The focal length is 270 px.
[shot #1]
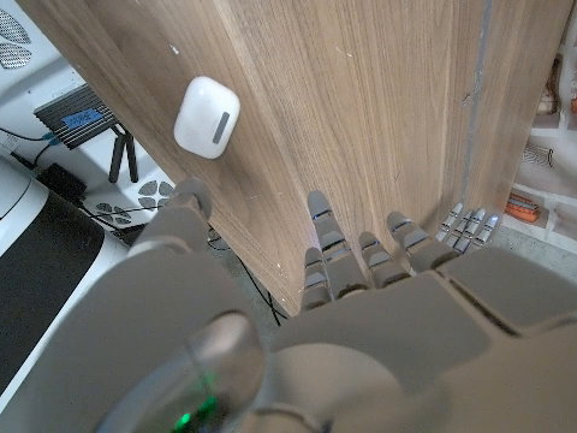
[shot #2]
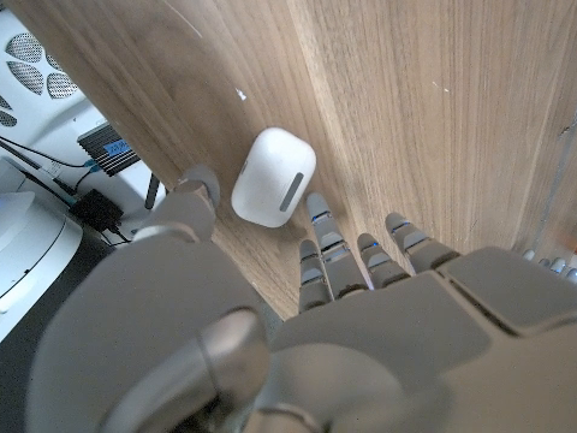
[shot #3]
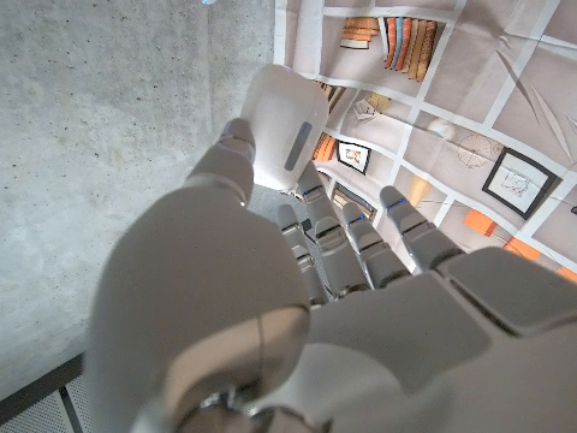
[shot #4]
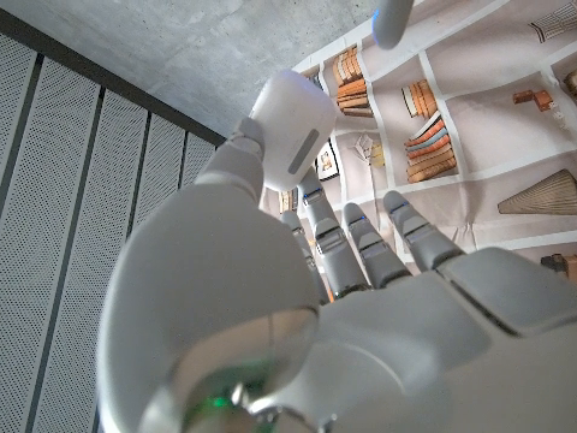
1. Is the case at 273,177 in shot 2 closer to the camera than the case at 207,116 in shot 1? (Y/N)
Y.
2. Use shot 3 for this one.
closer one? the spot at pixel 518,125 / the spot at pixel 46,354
The spot at pixel 518,125.
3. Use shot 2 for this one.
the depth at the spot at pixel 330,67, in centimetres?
17.1 cm.
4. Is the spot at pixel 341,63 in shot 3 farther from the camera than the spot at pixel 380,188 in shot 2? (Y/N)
Y.
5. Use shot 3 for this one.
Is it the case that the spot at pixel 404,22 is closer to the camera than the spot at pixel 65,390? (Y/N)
Y.
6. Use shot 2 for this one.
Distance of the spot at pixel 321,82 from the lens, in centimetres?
17.3 cm.
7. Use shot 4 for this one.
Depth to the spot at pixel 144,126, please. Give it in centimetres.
136.2 cm.
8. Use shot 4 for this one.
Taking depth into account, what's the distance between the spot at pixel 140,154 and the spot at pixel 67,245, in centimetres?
46.5 cm.
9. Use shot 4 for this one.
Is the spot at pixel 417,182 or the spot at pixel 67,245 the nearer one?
The spot at pixel 417,182.
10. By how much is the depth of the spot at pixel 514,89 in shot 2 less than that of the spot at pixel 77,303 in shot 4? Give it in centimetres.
83.1 cm.
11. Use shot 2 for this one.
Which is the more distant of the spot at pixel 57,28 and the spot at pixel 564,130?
The spot at pixel 564,130.
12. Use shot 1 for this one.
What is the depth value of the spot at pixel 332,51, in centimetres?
28.0 cm.
